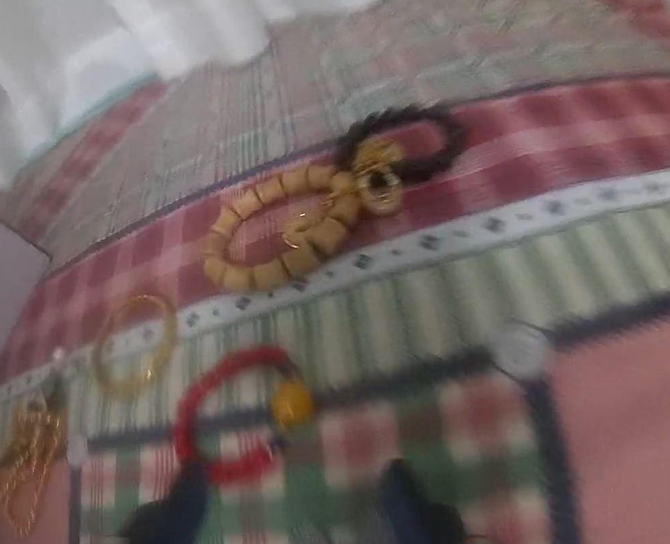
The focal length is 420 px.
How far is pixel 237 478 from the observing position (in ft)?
0.532

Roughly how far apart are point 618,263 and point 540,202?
0.049 meters

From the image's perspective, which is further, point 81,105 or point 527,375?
point 81,105

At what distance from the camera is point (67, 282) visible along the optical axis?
295 mm

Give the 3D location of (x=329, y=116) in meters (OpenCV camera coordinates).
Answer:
(-0.002, -0.111, 0.281)

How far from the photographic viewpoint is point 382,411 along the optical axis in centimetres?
16.0

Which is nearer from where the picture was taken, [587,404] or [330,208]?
[587,404]

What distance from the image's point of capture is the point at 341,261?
207 mm

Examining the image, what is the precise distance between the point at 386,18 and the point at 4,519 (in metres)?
0.536

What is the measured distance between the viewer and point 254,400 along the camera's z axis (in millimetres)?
182

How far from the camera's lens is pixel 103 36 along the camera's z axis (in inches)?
17.25

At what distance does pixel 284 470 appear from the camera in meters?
0.158

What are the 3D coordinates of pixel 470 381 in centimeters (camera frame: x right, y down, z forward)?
(5.4, 4.1, 15.5)

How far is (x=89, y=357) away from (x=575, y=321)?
0.278 m

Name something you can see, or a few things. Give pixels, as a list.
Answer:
- red bead bracelet (233, 412)

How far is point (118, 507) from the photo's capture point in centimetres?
17.1

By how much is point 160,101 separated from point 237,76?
0.107m

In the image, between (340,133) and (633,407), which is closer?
(633,407)
